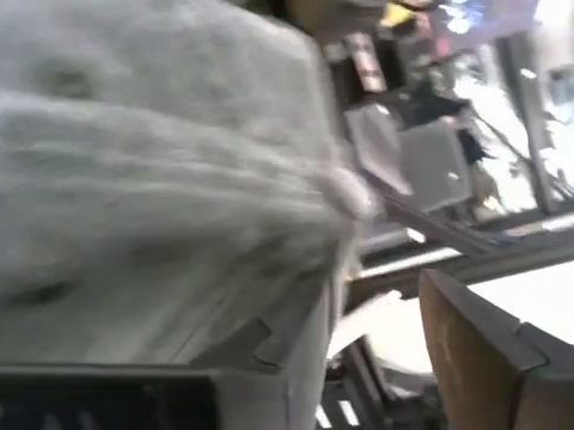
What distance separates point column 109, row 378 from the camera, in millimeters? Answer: about 36 mm
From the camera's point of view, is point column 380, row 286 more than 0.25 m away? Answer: yes
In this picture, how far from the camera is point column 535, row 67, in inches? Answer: about 110.2 in
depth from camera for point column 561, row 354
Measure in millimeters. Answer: about 57 mm
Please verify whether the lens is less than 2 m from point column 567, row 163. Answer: no
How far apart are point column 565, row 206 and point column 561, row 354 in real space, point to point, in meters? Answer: about 3.804 m
